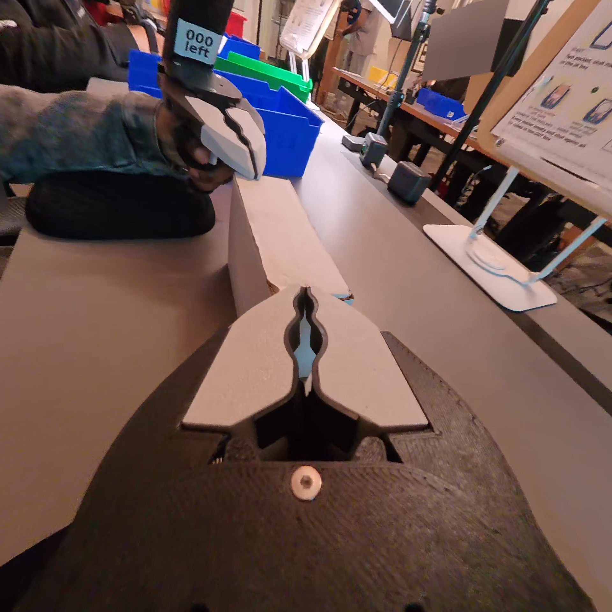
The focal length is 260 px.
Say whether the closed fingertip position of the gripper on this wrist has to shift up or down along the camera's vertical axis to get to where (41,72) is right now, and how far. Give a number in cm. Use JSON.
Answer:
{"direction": "up", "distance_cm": 52.1}

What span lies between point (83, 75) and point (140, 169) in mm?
588

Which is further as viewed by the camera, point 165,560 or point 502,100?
point 502,100

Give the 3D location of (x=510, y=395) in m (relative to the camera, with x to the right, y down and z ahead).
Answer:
(0.223, 0.098, 0.280)

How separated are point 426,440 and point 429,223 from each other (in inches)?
22.22

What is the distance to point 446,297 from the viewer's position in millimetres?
372

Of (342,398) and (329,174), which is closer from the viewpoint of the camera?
(342,398)

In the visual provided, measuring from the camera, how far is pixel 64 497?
5.67 inches

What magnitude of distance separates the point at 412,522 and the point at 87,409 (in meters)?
0.213

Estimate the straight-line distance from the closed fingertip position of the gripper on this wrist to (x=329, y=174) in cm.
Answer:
51.7

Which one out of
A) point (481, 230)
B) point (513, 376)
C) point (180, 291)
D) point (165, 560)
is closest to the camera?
point (165, 560)

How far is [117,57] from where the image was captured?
25.96 inches

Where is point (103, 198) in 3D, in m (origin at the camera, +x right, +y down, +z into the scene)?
(-0.229, -0.121, 0.290)

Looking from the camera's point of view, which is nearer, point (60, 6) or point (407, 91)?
point (60, 6)

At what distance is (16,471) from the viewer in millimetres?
146

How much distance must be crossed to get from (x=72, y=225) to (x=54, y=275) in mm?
60

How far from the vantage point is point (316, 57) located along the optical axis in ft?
10.948

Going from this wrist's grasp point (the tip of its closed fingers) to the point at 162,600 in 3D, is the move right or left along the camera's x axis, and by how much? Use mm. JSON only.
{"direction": "left", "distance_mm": 21}

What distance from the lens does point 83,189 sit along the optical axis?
29.0 centimetres

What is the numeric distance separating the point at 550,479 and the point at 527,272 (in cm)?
39.5

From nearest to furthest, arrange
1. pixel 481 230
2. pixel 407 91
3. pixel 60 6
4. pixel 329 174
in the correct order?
pixel 481 230, pixel 329 174, pixel 60 6, pixel 407 91

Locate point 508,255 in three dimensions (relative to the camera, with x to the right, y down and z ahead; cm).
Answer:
(40.8, -10.1, 51.9)

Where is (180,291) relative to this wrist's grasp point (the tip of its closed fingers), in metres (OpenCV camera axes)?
(-0.126, -0.006, 0.114)

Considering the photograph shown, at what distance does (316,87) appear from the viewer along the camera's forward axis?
3569mm

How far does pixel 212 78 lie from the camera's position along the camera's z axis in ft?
0.851

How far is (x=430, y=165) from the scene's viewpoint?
3441 mm

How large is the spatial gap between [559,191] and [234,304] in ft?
1.521
